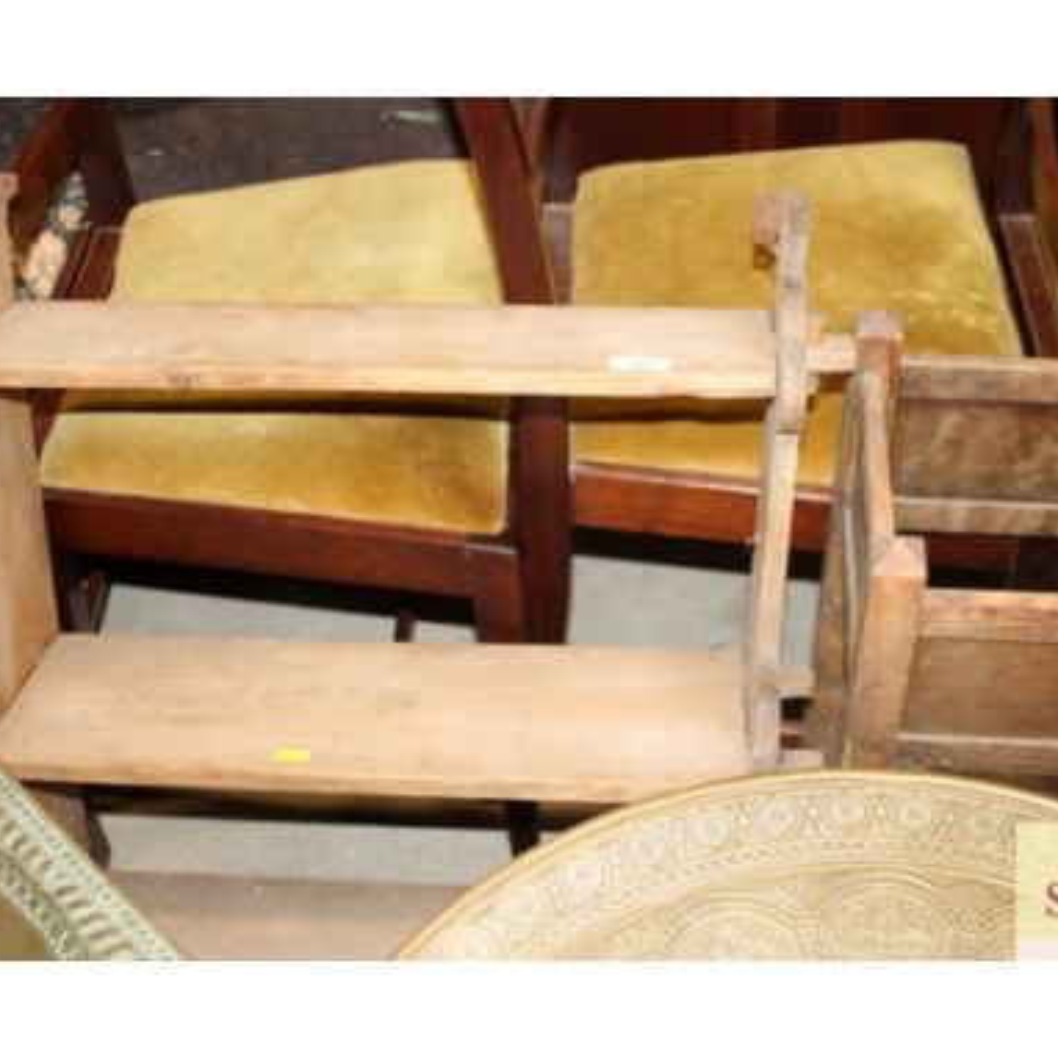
The longest side of the lower shelf board at (375, 718) is approximately 0.65m.
The physical width of the upholstered seat cushion at (275, 427) comes out to 0.48m.
The segment joining the upholstered seat cushion at (275, 427) and the lower shelf board at (375, 718) has a length of 0.33m.
